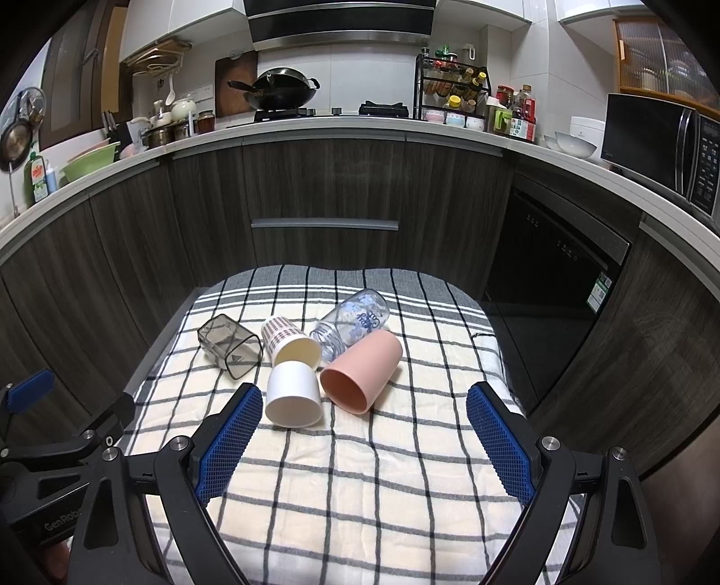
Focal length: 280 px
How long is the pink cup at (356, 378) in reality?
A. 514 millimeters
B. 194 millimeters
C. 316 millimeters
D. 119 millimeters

D

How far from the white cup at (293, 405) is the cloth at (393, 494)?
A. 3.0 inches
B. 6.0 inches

B

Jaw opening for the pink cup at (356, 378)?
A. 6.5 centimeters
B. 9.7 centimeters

A

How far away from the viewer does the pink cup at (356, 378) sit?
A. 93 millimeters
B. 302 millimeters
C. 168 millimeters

B

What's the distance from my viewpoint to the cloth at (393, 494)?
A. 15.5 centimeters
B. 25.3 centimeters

B

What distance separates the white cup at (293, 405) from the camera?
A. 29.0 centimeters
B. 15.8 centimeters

A

